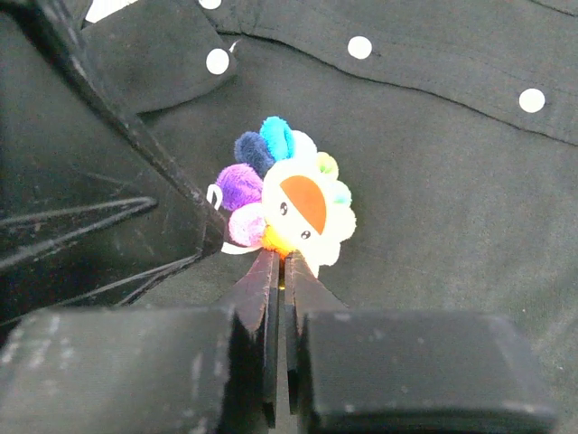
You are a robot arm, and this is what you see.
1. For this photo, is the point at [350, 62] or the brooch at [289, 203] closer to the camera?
The brooch at [289, 203]
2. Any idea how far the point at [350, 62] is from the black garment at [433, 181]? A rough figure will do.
About 71 millimetres
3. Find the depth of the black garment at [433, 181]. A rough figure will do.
About 173 millimetres
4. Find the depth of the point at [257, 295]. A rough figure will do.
About 94 millimetres
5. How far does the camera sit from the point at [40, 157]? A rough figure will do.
About 61 millimetres
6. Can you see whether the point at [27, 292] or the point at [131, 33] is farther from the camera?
The point at [131, 33]
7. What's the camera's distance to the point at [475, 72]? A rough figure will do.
About 173 millimetres
